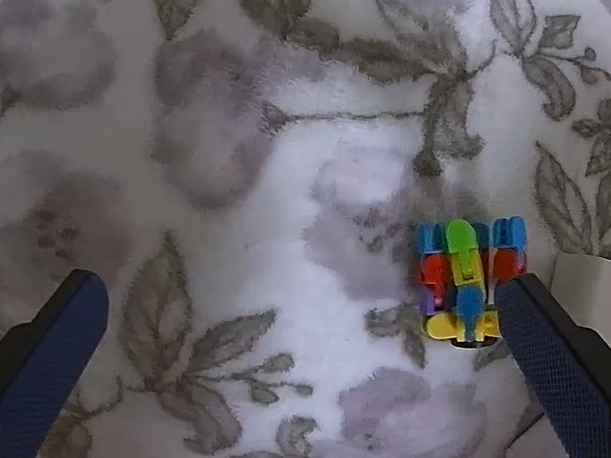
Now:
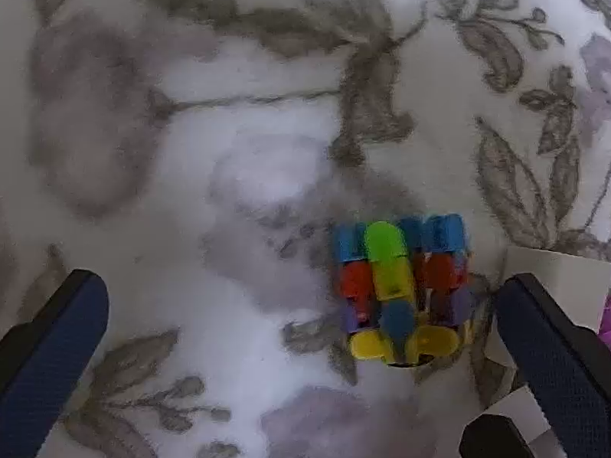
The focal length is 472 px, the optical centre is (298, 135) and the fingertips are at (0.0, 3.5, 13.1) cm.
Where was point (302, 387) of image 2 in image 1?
[378, 368]
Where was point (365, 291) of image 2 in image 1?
[442, 279]
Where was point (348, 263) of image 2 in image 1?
[429, 255]
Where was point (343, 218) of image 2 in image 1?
[423, 221]
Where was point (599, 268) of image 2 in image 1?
out of view
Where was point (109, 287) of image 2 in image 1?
[219, 270]
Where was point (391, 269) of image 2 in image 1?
[466, 259]
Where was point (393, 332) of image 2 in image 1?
[465, 313]
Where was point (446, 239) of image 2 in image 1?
[511, 237]
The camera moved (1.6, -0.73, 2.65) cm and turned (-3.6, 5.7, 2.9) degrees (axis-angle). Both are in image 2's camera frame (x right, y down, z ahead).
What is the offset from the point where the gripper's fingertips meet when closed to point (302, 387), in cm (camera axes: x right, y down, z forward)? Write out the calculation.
Same point in image 1: (378, 368)
Lens distortion: large, but it mostly cancels out here
With the camera's turn undone = (378, 368) rotated by (3.6, -5.7, -2.9) degrees = (339, 327)
Parallax in y = 327 − 387 = -60 px
Pixels from centre = 327 − 135 = 192 px
Depth = (focal length × move down − pixels from centre × move ahead) / parallax = (472 × (-0.73) − 192 × 2.65) / (-60) = (-344.56 − 508.8) / (-60) = -853.36 / (-60) = 14.2 cm
Right of the camera ≈ 0.1 cm
Down from the camera ≈ 8.5 cm
From the fingertips = (right, down, depth) − fingertips = (0.1, 8.5, 14.2) − (0.0, 3.5, 13.1) = (0.1, 5.0, 1.1) cm
Would closing now pinch that exact spot? no
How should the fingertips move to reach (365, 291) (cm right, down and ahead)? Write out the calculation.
Same point in image 1: (442, 279)
Lens distortion: large, but it mostly cancels out here
With the camera's turn undone = (442, 279) rotated by (3.6, -5.7, -2.9) degrees = (396, 238)
Parallax in y = 238 − 291 = -53 px
Pixels from centre = 238 − 135 = 103 px
Depth = (focal length × move down − pixels from centre × move ahead) / parallax = (472 × (-0.73) − 103 × 2.65) / (-53) = (-344.56 − 272.95) / (-53) = -617.51 / (-53) = 11.7 cm
Right of the camera ≈ 1.7 cm
Down from the camera ≈ 4.1 cm
From the fingertips = (right, down, depth) − fingertips = (1.7, 4.1, 11.7) − (0.0, 3.5, 13.1) = (1.7, 0.6, -1.4) cm
Would closing now pinch that exact spot? yes
